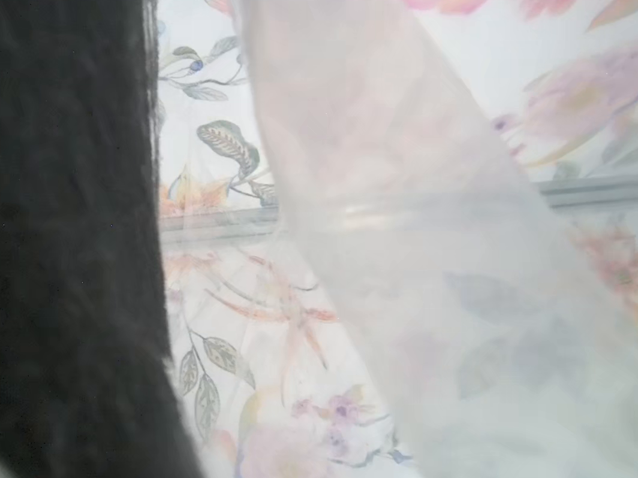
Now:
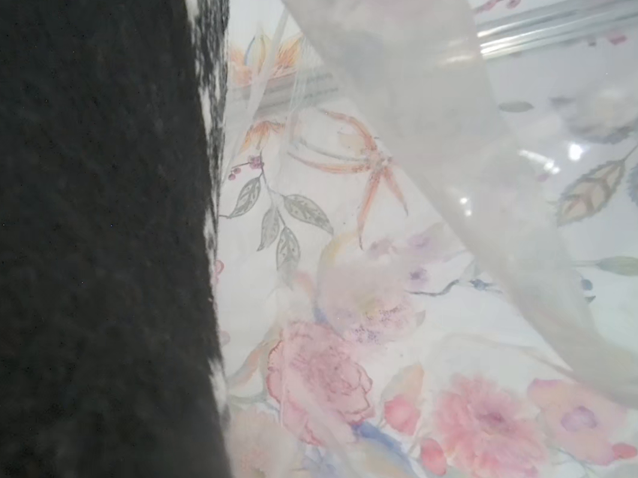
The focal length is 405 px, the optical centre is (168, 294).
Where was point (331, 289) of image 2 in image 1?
[253, 452]
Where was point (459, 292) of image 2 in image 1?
[380, 464]
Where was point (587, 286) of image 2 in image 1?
[491, 465]
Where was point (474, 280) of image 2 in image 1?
[393, 451]
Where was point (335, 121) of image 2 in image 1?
[255, 265]
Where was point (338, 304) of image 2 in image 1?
[260, 471]
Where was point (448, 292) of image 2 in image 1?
[369, 463]
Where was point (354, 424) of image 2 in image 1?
out of view
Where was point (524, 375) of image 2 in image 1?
out of view
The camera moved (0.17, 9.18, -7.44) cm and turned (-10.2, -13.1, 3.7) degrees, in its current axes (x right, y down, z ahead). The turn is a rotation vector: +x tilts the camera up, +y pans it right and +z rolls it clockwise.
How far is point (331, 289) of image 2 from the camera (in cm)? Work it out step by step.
In image 1: (253, 452)
Lens distortion: small, but non-square pixels can throw off triangulation
Depth: about 56.6 cm
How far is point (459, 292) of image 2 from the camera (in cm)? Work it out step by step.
In image 1: (380, 464)
Lens distortion: small, but non-square pixels can throw off triangulation
Depth: about 51.8 cm
